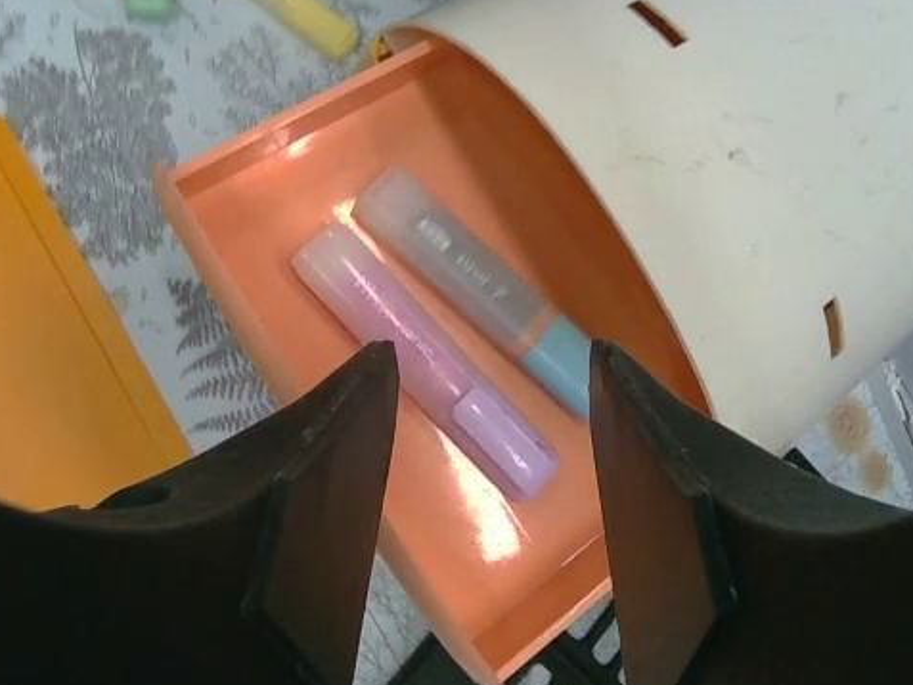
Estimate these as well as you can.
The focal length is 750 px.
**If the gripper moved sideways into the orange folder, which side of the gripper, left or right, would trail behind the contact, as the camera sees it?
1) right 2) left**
1)

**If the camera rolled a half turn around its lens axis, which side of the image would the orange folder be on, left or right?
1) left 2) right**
2)

